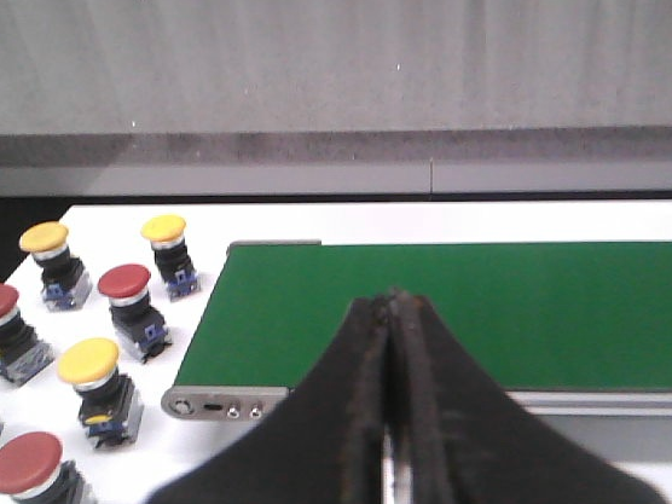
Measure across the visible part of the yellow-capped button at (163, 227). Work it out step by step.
Actual span ≈ 3.7 cm
Edges: (141, 230), (185, 225)
Span in the image = √((185 − 141)² + (230 − 225)²) = 44 px
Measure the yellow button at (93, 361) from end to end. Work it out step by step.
Actual span ≈ 3.6 cm
Edges: (59, 361), (116, 361)
Span in the image = 116 − 59 = 57 px
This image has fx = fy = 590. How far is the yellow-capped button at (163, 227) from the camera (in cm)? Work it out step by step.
Depth = focal length × actual span ÷ span in the image = 590 × 3.7 ÷ 44 = 49.6 cm
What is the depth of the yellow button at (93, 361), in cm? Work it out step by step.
Depth = focal length × actual span ÷ span in the image = 590 × 3.6 ÷ 57 = 37.3 cm
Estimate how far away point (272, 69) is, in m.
0.78
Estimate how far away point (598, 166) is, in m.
0.63
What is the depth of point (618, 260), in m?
0.46
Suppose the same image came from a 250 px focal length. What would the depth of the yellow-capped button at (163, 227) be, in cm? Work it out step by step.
Depth = focal length × actual span ÷ span in the image = 250 × 3.7 ÷ 44 = 21.0 cm
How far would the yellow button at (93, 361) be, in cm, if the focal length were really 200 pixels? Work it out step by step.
Depth = focal length × actual span ÷ span in the image = 200 × 3.6 ÷ 57 = 12.6 cm
